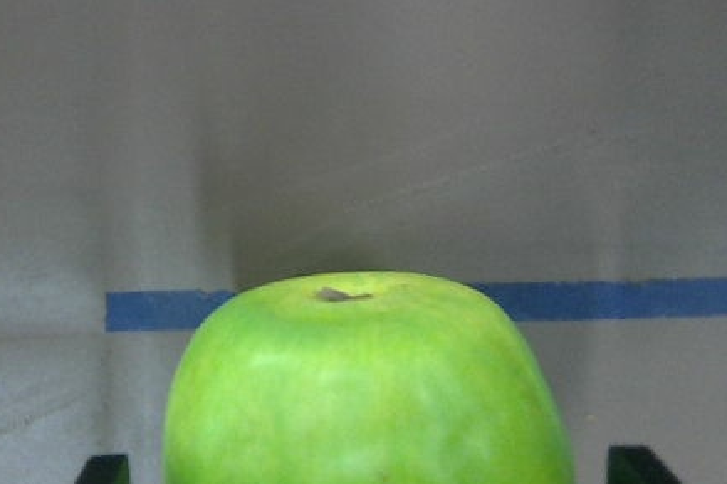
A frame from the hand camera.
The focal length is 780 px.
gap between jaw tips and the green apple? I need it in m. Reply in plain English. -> My estimate: 0.028 m.
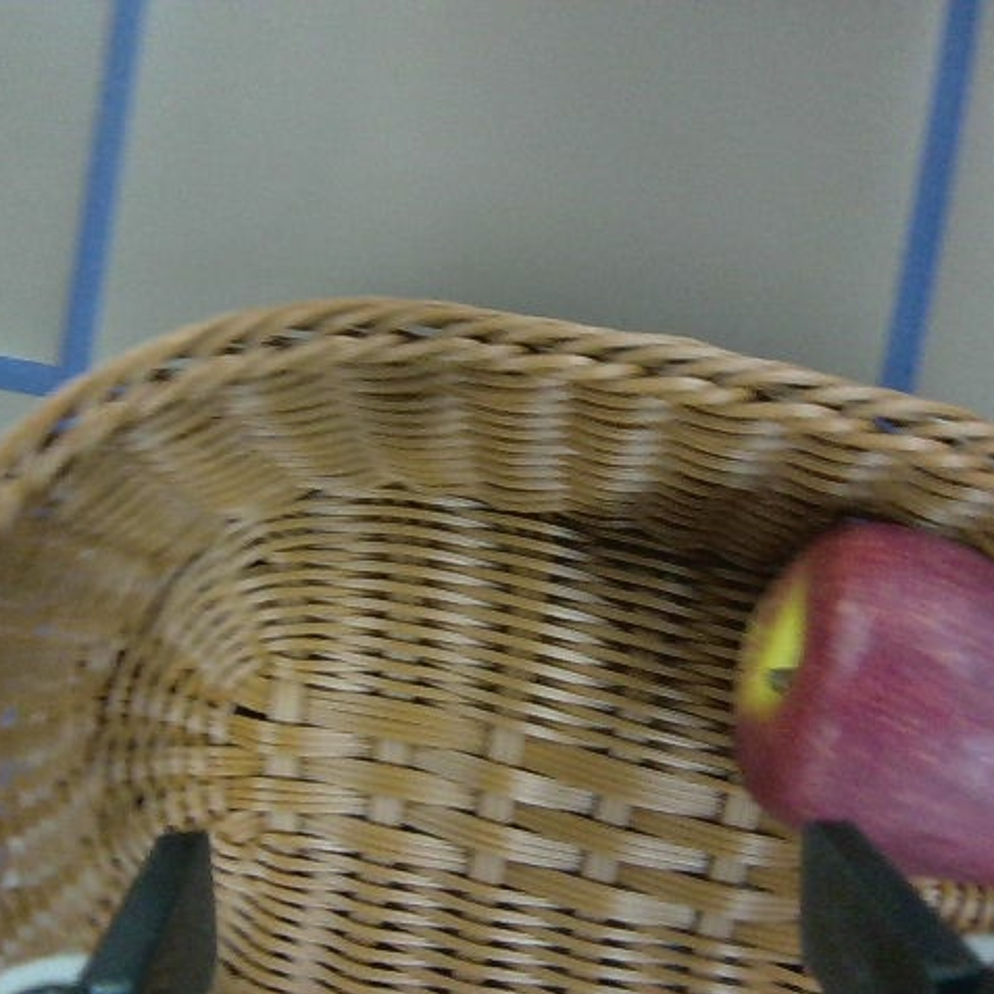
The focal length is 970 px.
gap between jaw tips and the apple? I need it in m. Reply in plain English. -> My estimate: 0.113 m.
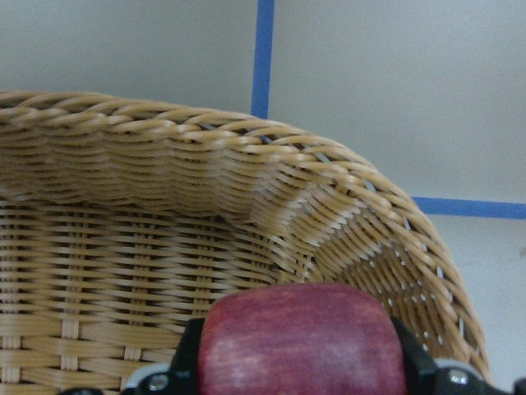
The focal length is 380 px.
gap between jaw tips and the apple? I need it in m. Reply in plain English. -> My estimate: 0.037 m.
